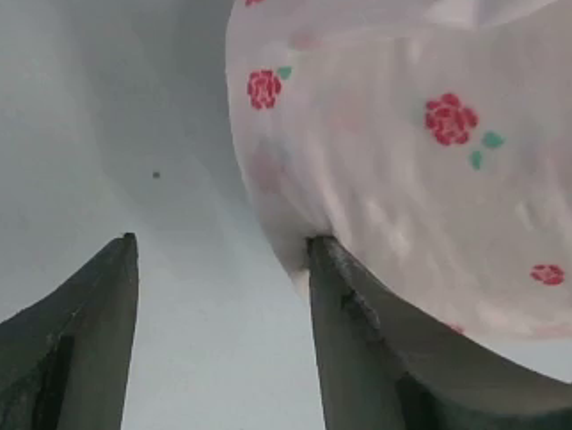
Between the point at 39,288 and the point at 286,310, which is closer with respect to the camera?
the point at 39,288

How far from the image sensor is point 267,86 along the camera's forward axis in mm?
157

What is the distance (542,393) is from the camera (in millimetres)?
72

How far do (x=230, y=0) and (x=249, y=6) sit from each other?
38 millimetres

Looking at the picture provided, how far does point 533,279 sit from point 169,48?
0.381ft

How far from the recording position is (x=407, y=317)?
102 mm

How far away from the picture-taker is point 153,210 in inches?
8.16

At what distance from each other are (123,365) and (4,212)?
8.4 centimetres

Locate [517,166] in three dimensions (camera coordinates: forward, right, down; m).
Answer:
(0.137, 0.044, -0.010)

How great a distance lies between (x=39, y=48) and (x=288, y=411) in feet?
0.465

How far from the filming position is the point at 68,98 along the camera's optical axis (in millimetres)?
191

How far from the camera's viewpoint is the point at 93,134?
0.196 meters

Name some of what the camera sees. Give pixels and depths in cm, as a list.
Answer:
- roll [508, 95]: 13.5 cm

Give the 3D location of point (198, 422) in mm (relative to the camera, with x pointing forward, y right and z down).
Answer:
(228, -29, 67)

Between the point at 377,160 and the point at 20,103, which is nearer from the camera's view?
the point at 377,160

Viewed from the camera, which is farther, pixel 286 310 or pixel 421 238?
pixel 286 310

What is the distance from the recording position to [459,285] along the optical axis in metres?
0.153

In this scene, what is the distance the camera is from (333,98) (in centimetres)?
14.9
